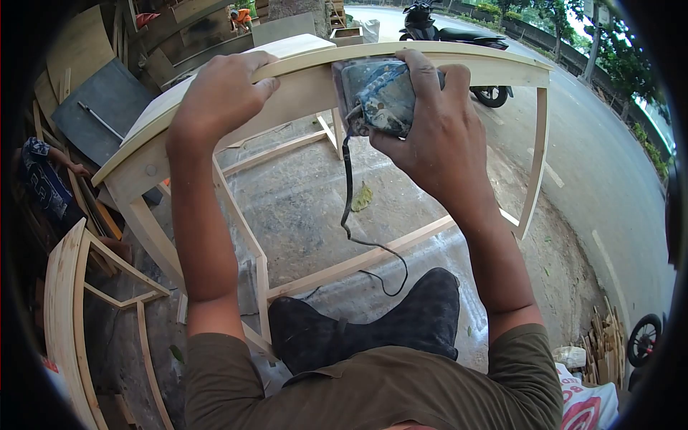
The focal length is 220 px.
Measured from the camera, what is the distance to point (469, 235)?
0.703 feet

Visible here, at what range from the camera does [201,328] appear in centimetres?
21.5

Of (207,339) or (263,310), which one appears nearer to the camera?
(207,339)

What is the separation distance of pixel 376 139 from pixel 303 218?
3.201ft

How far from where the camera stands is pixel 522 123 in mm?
1630

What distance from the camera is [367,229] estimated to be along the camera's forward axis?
107.9cm

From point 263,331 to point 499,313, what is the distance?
69.4 centimetres

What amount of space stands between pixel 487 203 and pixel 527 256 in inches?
45.40

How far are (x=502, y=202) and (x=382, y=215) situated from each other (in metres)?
0.78

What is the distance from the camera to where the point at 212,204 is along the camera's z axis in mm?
218

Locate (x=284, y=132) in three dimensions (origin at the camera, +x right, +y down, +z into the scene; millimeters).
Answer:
(-486, -634, 1590)

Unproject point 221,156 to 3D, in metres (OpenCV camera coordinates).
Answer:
(-0.991, -0.456, 1.497)

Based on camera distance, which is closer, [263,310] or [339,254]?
[263,310]

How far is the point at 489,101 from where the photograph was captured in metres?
1.61

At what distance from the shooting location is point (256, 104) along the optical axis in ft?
0.61

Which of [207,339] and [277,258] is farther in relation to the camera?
[277,258]

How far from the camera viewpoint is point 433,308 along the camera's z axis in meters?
0.59

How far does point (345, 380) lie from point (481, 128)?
1.091 feet

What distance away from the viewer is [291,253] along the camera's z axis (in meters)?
1.04

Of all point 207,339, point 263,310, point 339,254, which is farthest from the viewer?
point 339,254

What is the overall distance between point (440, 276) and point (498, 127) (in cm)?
170.4

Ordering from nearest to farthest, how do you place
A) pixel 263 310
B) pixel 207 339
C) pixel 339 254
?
pixel 207 339 < pixel 263 310 < pixel 339 254

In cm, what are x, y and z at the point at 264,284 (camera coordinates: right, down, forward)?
(-34.1, 29.3, 83.2)
